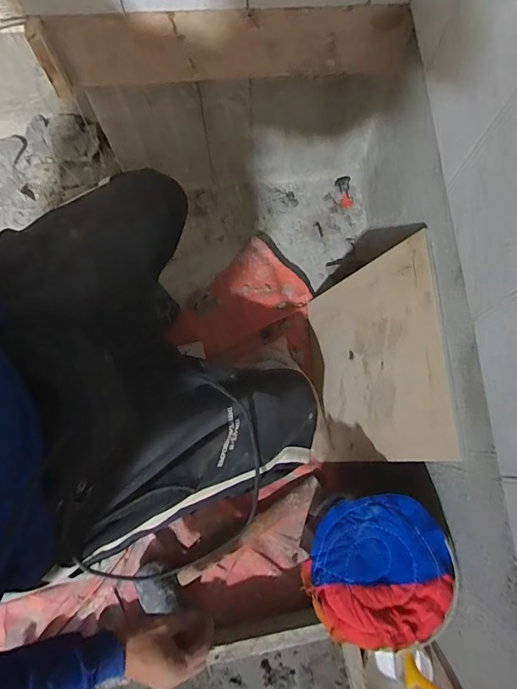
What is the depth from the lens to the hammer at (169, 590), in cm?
66.4
